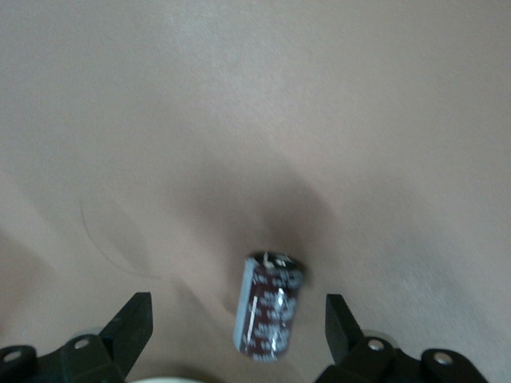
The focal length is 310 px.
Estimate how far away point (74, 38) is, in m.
0.167
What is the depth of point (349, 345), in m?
0.115
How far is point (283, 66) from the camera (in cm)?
15.8
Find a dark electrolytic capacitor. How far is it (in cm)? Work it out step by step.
Position in the image: (272, 277)
Edge pixels: (257, 360), (277, 253)
Apparent size = √((277 - 257)² + (360 - 253)²) = 109 px
Real size ≈ 5.3 cm
Depth = focal length · real size / apparent size = 310 · 5.3 / 109 = 15.1 cm
